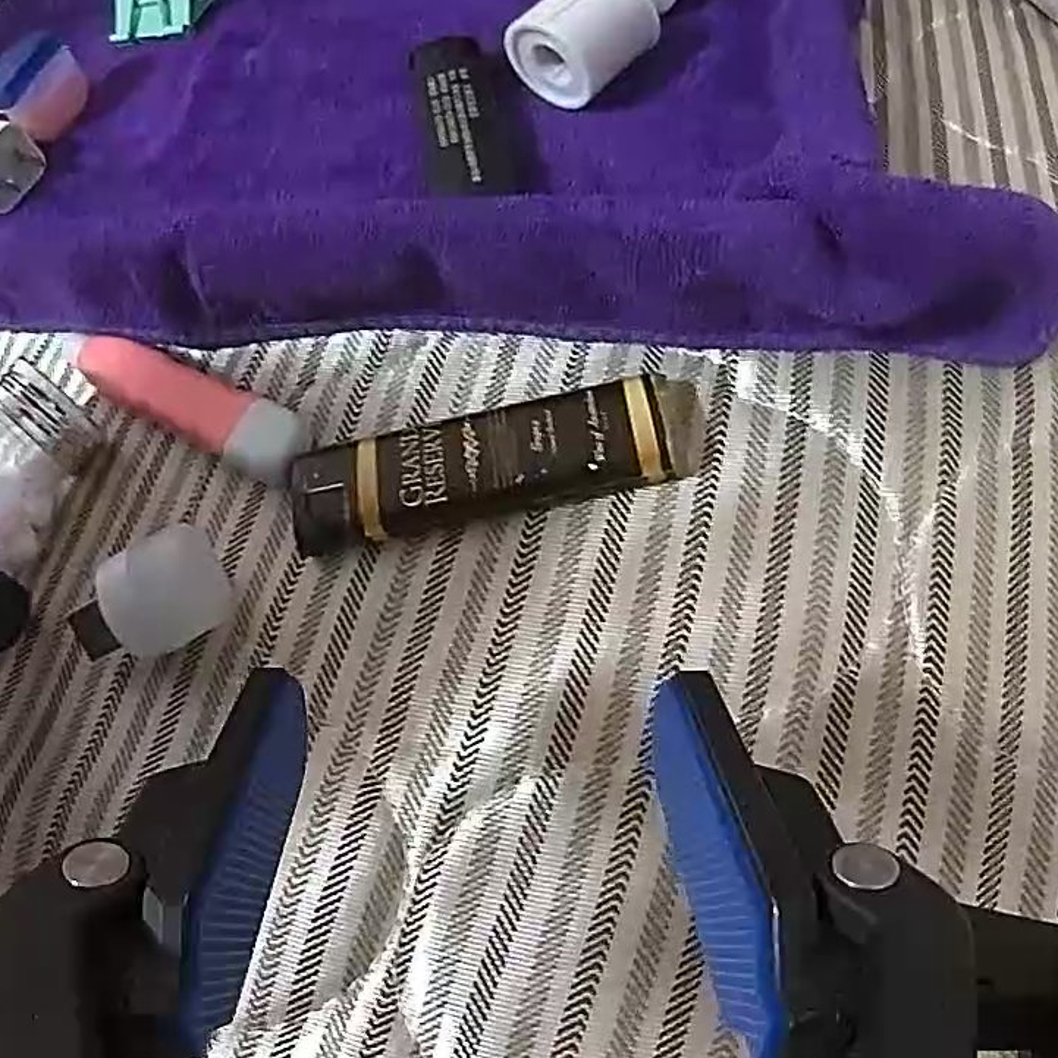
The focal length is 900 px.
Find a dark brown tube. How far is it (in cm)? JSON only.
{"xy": [627, 435], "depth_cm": 17.0}
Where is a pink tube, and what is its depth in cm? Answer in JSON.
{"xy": [212, 414], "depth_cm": 19.5}
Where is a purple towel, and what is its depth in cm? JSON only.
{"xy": [285, 97], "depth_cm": 26.2}
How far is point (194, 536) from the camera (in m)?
0.17
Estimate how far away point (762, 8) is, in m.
0.23
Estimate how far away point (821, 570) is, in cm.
15.7
